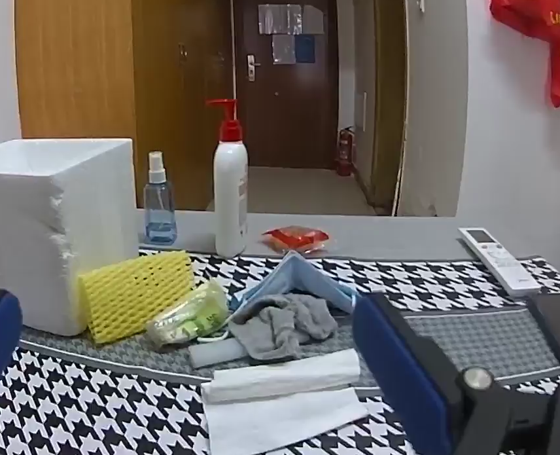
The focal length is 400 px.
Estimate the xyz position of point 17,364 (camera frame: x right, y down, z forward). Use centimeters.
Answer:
(-22.0, 13.0, 28.4)

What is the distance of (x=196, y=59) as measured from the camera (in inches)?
92.81

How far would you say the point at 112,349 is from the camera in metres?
0.329

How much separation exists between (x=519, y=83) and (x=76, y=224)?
5.027ft

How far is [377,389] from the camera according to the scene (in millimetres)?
305

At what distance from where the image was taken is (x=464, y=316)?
0.398m

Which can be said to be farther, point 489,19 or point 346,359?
point 489,19

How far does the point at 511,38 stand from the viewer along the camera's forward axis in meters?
1.190

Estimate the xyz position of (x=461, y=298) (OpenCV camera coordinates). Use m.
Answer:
(0.216, 0.086, 0.434)

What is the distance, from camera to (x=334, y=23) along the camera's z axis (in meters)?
3.559

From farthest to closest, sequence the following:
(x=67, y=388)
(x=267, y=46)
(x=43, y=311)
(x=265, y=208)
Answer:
(x=267, y=46)
(x=265, y=208)
(x=43, y=311)
(x=67, y=388)

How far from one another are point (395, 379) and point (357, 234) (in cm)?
52.0

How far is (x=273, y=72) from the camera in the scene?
3.756 meters

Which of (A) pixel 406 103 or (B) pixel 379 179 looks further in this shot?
(B) pixel 379 179

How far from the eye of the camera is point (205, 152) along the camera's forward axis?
2.766 meters

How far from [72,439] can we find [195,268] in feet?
0.936

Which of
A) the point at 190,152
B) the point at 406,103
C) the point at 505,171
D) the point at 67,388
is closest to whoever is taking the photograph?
the point at 67,388

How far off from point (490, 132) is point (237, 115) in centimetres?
297.7

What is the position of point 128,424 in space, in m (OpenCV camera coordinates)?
(-0.100, 0.147, 0.252)

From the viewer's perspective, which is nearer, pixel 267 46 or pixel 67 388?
pixel 67 388

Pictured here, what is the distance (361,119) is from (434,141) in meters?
1.909

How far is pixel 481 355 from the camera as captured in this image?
0.337 m

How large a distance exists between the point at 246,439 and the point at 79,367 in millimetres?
158
